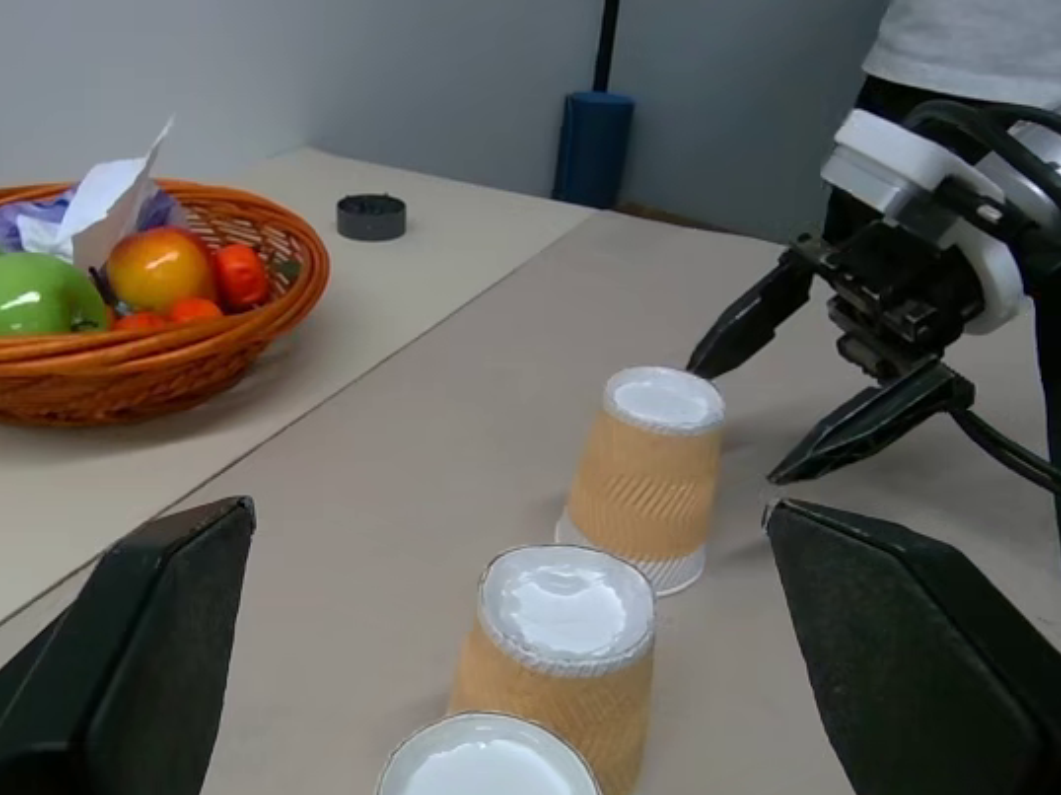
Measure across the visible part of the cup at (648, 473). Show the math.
Actual span: about 5.6 cm
Edges: (583, 451), (712, 496)
Span in the image = sqrt((712 - 583)^2 + (496 - 451)^2) = 137 px
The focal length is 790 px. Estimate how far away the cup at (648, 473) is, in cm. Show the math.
Depth = focal length * actual span / span in the image = 790 * 5.6 / 137 = 32.3 cm
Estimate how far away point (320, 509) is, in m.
0.38
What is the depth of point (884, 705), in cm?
7.7
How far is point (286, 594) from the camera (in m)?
0.34
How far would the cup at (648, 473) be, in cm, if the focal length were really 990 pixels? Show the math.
Depth = focal length * actual span / span in the image = 990 * 5.6 / 137 = 40.5 cm
